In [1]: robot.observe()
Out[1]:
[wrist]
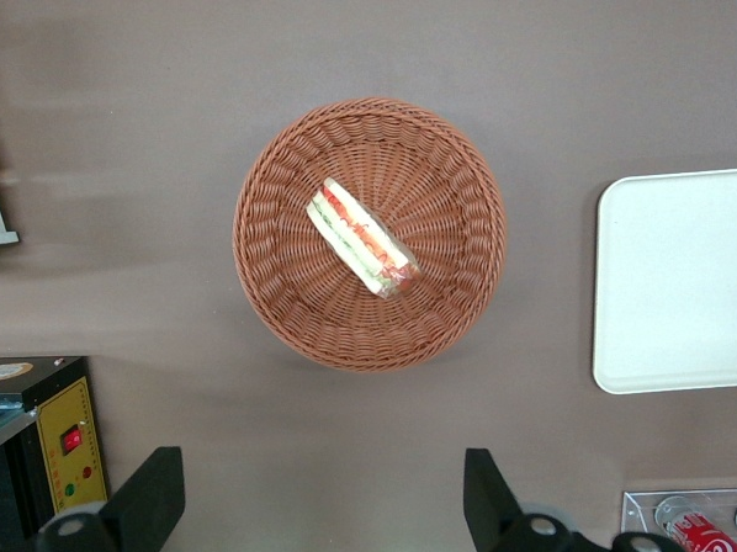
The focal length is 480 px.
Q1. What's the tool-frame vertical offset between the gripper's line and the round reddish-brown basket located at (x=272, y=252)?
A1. up: 0.04 m

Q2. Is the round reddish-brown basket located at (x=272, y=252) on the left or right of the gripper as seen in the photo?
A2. left

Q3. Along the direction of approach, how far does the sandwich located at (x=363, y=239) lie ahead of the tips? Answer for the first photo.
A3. around 0.32 m

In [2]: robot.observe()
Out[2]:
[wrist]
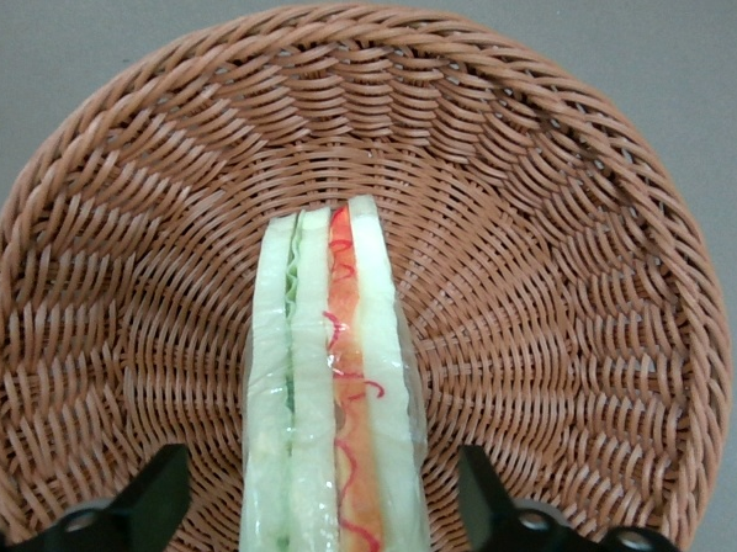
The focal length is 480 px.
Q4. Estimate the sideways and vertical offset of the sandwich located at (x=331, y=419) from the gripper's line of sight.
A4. right: 0.00 m, up: 0.02 m

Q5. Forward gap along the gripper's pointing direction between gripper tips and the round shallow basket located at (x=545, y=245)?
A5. around 0.07 m

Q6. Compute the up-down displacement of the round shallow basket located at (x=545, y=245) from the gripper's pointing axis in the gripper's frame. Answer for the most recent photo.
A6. up: 0.07 m

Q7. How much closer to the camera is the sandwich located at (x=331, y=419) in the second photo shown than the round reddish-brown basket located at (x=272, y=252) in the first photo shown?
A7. 0.42 m

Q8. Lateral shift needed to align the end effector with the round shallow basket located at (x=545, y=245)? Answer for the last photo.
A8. right: 0.10 m

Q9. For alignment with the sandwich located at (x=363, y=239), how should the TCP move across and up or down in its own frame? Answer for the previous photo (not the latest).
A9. right: 0.01 m, up: 0.06 m

